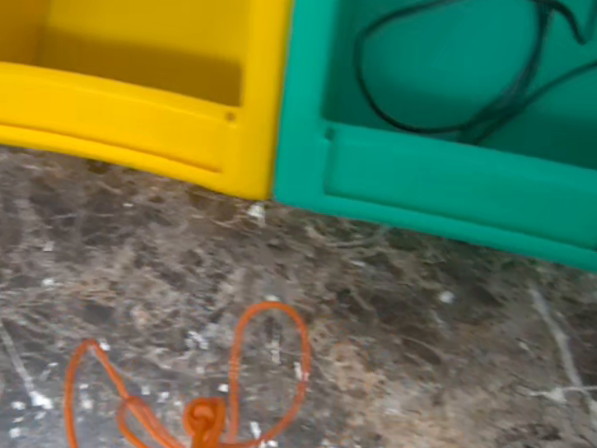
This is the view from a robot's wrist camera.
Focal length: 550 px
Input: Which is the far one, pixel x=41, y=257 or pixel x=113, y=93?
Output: pixel x=41, y=257
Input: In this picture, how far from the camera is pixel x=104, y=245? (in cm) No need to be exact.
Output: 21 cm
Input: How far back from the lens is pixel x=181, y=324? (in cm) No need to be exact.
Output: 21 cm
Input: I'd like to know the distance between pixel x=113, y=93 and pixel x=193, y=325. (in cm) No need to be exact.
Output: 8 cm
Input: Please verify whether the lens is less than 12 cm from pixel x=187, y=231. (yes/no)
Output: no
